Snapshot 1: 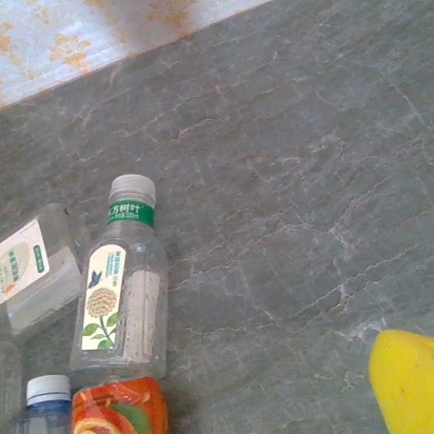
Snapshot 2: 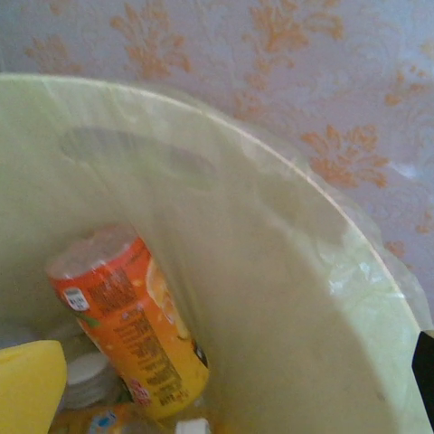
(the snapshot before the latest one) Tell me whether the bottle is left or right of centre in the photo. Left
